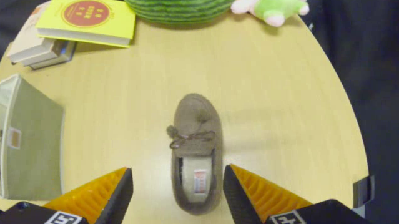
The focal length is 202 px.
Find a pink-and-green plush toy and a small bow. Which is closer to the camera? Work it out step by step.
Pink-and-green plush toy: at (271, 2), depth ≈ 40.8 cm
Small bow: at (200, 135), depth ≈ 29.2 cm
Compare the depths: 29.2 < 40.8
Closer: small bow
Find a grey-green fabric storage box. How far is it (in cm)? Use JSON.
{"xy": [15, 145], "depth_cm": 25.8}
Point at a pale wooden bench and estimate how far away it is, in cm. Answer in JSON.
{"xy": [271, 73], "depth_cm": 39.7}
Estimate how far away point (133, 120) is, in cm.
39.3
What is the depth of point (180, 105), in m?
0.357
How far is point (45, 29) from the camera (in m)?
0.415
